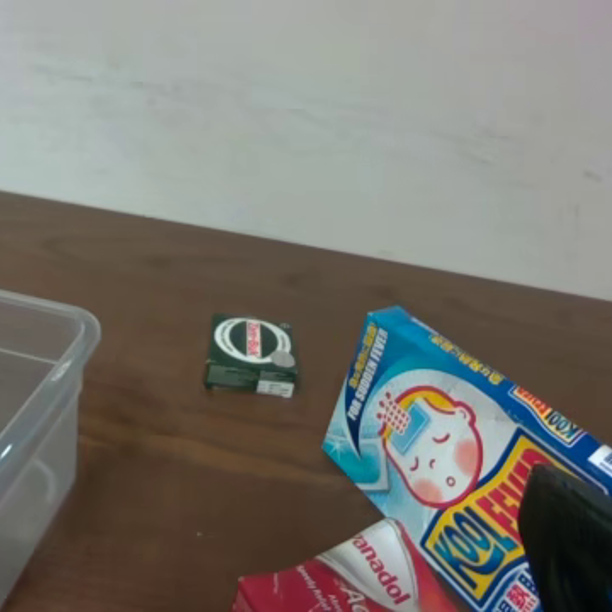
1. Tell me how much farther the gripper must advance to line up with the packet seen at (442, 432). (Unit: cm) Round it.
Around 15 cm to go.
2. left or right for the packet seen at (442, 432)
My answer: right.
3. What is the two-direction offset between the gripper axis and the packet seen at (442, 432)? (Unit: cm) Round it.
You'd move 10 cm right and 10 cm down.
